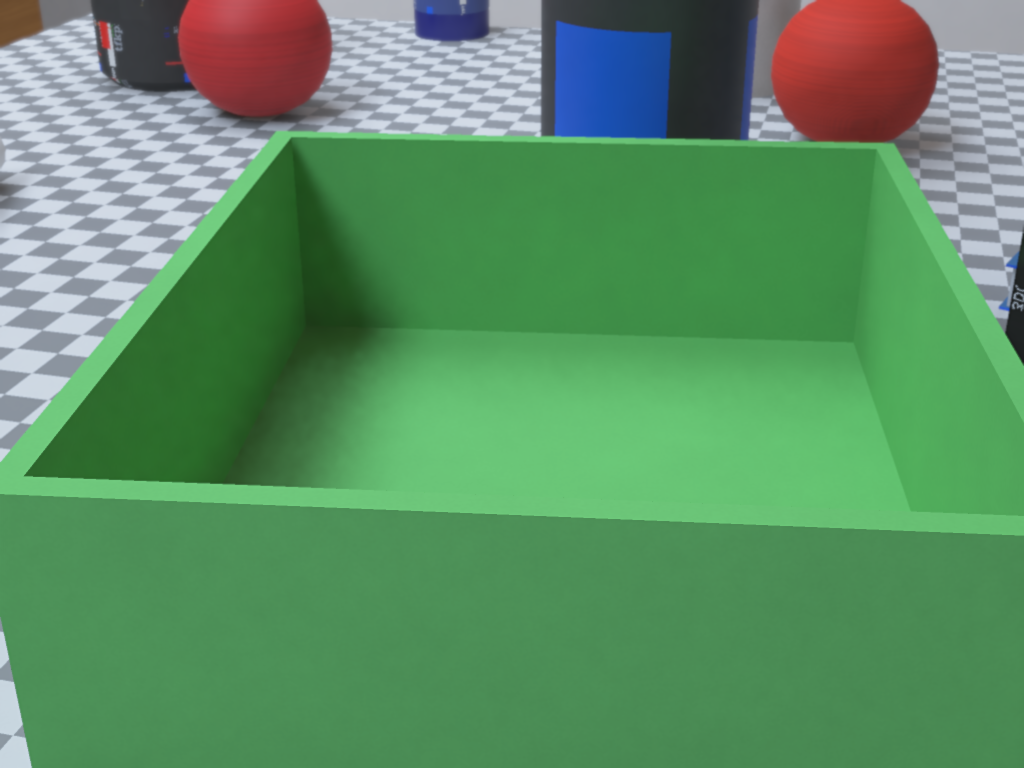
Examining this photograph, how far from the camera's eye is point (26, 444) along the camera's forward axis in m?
0.23

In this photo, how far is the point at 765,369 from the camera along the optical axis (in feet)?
1.26

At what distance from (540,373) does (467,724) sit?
0.554 feet

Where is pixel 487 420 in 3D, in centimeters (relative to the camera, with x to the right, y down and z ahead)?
(-0.6, 1.0, 35.8)

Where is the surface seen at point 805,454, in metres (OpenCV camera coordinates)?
(0.073, 0.018, 0.342)

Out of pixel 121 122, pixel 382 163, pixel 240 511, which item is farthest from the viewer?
pixel 121 122

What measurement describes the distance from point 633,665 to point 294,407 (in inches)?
6.74

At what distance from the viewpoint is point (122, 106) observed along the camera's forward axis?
65.0 cm

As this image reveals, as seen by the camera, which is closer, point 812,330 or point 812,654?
point 812,654

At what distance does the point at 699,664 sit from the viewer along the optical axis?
0.711 feet

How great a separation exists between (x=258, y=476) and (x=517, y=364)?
3.50 inches

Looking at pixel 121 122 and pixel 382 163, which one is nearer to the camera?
pixel 382 163

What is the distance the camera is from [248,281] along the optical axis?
0.35 meters

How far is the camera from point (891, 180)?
35.3 cm

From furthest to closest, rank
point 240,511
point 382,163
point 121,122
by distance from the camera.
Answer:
point 121,122, point 382,163, point 240,511

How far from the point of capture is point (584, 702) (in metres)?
0.22

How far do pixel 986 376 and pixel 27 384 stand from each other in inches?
10.21

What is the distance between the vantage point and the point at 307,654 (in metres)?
0.22

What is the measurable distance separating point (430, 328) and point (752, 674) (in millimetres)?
213

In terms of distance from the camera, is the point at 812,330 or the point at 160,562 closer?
the point at 160,562

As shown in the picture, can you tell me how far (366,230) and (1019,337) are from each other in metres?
0.19

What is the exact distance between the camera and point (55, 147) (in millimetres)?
590

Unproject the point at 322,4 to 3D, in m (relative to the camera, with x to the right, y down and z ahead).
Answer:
(-0.151, -0.302, 1.089)
